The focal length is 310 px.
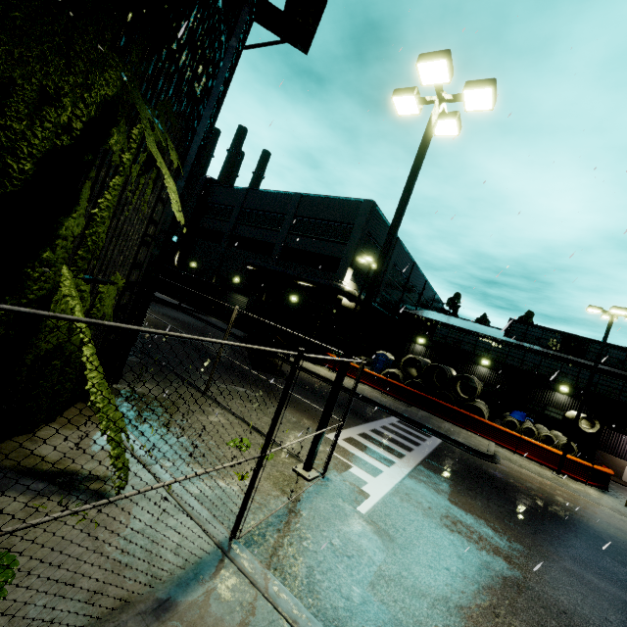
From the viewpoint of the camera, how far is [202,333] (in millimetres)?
22688

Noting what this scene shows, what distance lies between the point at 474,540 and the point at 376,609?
456cm

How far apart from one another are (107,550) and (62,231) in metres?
4.17

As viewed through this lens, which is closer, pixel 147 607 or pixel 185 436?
pixel 147 607

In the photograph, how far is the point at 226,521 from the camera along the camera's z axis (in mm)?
5195

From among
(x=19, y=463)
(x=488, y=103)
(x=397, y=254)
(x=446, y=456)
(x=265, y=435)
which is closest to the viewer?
(x=19, y=463)

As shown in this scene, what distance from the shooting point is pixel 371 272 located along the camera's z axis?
3161cm

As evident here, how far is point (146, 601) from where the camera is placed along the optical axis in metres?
3.41

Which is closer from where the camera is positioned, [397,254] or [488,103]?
[488,103]

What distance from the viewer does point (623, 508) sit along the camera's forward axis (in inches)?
625

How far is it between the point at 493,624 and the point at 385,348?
36.2 metres

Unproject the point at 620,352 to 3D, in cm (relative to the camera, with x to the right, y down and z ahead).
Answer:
(2630, 331, 2684)

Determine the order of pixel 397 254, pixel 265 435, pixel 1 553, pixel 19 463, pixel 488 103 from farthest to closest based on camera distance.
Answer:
pixel 397 254 → pixel 265 435 → pixel 488 103 → pixel 1 553 → pixel 19 463

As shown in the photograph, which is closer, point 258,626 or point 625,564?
point 258,626

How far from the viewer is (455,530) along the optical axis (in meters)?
7.87

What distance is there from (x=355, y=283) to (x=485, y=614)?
25287 mm

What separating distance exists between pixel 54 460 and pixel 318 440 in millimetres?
5050

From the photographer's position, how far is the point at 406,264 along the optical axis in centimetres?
3875

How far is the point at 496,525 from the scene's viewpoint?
8992mm

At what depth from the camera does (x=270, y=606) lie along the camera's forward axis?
385cm

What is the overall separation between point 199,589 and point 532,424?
90.7 feet

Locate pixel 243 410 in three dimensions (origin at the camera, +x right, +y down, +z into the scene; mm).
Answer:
(-2311, 3216, 10344)

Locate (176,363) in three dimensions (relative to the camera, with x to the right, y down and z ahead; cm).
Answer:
(-559, 206, 1283)
